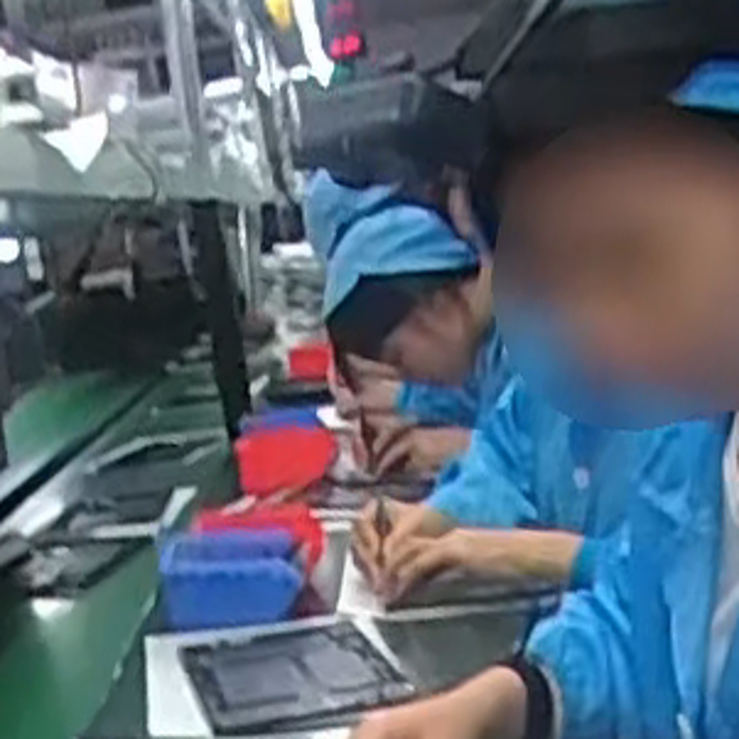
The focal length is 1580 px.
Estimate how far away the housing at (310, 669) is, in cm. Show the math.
Endpoints: (194, 695), (390, 656)
Physical span: about 15.8 cm
Span in pixels = sqrt((390 - 194)^2 + (695 - 656)^2) = 200 px
Distance from the camera = focal length * physical span / span in pixels = 1580 * 15.8 / 200 = 124.8 cm
